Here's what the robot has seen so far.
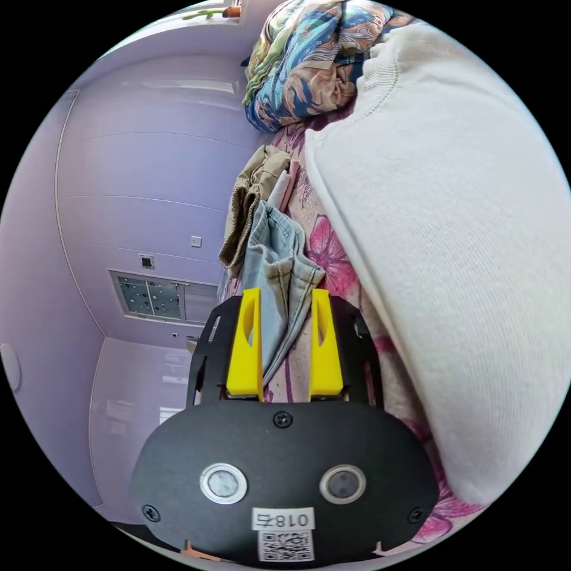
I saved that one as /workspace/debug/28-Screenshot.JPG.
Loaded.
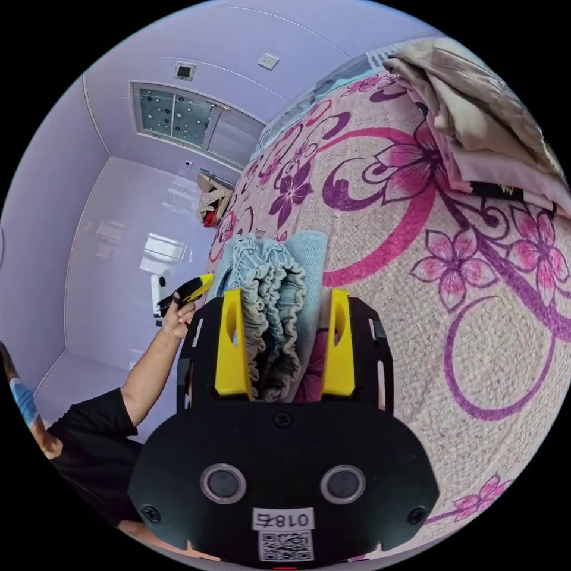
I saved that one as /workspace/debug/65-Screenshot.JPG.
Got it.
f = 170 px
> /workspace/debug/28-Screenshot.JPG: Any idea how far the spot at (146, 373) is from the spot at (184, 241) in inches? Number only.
86.7
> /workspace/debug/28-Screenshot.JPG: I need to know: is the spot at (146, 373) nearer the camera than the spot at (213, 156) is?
Nope
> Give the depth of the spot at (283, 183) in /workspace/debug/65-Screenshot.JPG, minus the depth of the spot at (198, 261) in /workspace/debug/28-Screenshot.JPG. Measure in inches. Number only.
-43.9
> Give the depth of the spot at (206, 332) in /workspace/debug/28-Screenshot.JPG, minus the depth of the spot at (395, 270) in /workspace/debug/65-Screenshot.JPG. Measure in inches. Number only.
-1.2
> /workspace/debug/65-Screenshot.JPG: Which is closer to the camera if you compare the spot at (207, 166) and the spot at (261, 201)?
spot at (261, 201)
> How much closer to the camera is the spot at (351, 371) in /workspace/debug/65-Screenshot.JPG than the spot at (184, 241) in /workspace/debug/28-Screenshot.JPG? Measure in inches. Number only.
46.5
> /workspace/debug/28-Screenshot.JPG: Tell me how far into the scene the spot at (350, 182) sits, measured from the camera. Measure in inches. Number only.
2.5
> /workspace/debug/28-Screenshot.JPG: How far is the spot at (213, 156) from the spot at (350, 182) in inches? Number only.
51.1
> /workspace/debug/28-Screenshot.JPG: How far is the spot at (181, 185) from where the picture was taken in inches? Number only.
36.5
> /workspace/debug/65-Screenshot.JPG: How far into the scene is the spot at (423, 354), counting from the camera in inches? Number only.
3.2
